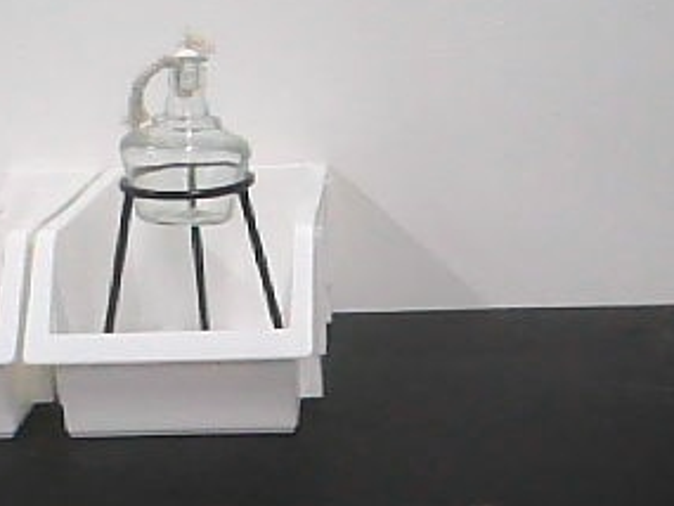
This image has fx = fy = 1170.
Q1. What's the depth to pixel x=60, y=76? Use centimeters. Round it.
A1. 82 cm

Q2. camera to pixel x=10, y=417 distance pls
Use centimeters. Round it.
A2. 66 cm

Q3. What depth would a depth sensor at the camera report for pixel x=668, y=206? Use centimeters. Round it.
A3. 83 cm

Q4. Which has the lower depth value, pixel x=43, y=230 or pixel x=353, y=161?
A4. Pixel x=43, y=230

Q5. Please tell me the depth of pixel x=443, y=466 as seen from the camera. Use centimeters. Round it.
A5. 61 cm

Q6. Depth of pixel x=235, y=388 from the viewer? Use centimeters. Round it.
A6. 64 cm

Q7. If you stretched a string from pixel x=235, y=388 straight to pixel x=668, y=206, how long would it be? Use centimeters. Round it.
A7. 36 cm

